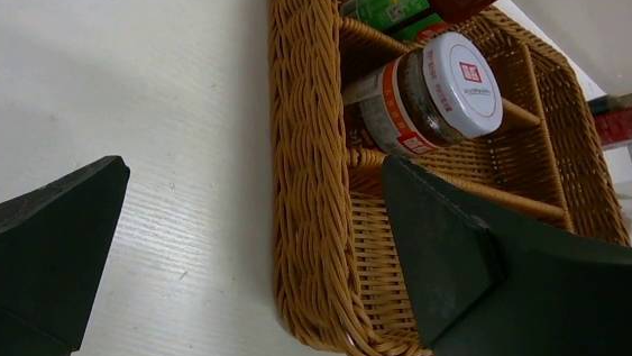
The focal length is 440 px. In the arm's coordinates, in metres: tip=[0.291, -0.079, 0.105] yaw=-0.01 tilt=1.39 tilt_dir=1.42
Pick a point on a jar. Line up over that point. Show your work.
Jar: at (434, 99)
Spot straight below the gripper: (145, 217)
Offset right in the image ≈ 0.114 m
Offset up in the image ≈ 0.061 m
Image right, in the arm's axes = (cos(yaw), sin(yaw)) = (cos(-0.01), sin(-0.01)) = (1.000, -0.010)
Image up, in the arm's axes = (-sin(yaw), cos(yaw)) = (0.010, 1.000)
Move = offset right × image right + offset up × image up = 0.114 × (1.000, -0.010) + 0.061 × (0.010, 1.000) = (0.115, 0.060) m
Target = tip + move = (0.291, -0.079) + (0.115, 0.060) = (0.406, -0.019) m
Length of the move = √(0.115² + 0.060²) = 0.130 m
Already lined up (within 0.02 m)? 0.130 ≥ 0.02, so no
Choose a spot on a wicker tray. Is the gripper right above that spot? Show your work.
Wicker tray: at (342, 299)
Spot straight below the gripper: (145, 217)
Offset right in the image ≈ 0.073 m
Offset up in the image ≈ -0.037 m
Image right, in the arm's axes = (cos(yaw), sin(yaw)) = (cos(-0.01), sin(-0.01)) = (1.000, -0.010)
Image up, in the arm's axes = (-sin(yaw), cos(yaw)) = (0.010, 1.000)
Move = offset right × image right + offset up × image up = 0.073 × (1.000, -0.010) + (-0.037) × (0.010, 1.000) = (0.073, -0.038) m
Target = tip + move = (0.291, -0.079) + (0.073, -0.038) = (0.364, -0.117) m
Length of the move = √(0.073² + (-0.038)²) = 0.082 m
Lined up (within 0.02 m)? 0.082 ≥ 0.02, so no
